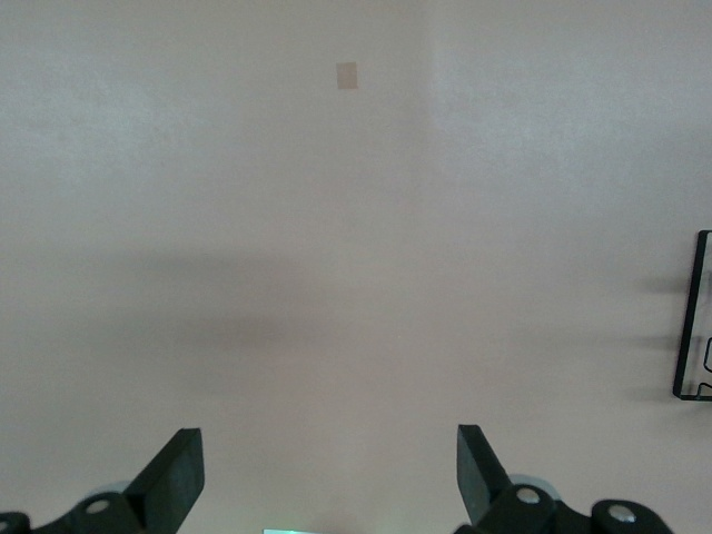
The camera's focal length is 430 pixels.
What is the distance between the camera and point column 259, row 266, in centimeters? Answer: 55.7 centimeters.
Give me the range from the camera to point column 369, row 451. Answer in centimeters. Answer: Estimated at 60.6 centimeters.
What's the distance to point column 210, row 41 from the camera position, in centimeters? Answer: Estimated at 50.4 centimeters.
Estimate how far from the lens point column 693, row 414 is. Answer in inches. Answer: 22.9 inches or so.
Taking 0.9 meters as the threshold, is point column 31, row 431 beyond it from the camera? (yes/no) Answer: no
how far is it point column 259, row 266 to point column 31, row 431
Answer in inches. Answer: Best guess: 16.5 inches.
